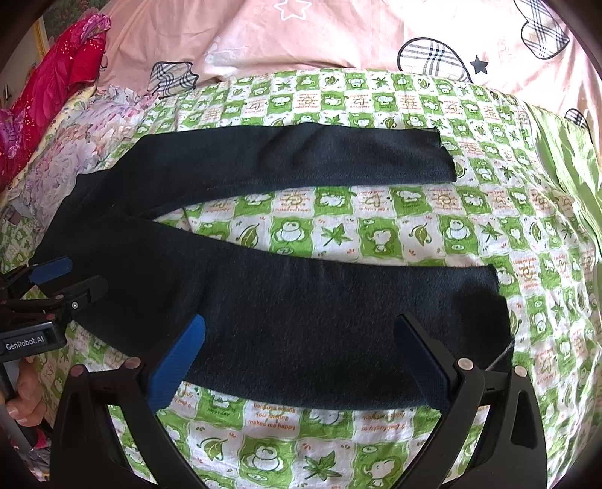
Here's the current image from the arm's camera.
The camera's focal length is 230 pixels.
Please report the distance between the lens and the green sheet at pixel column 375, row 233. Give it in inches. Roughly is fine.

Around 8 inches.

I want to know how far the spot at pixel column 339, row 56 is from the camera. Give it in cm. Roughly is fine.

Around 33 centimeters.

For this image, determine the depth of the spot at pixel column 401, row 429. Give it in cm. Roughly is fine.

Around 11 centimeters.

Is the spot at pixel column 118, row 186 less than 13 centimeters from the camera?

No.

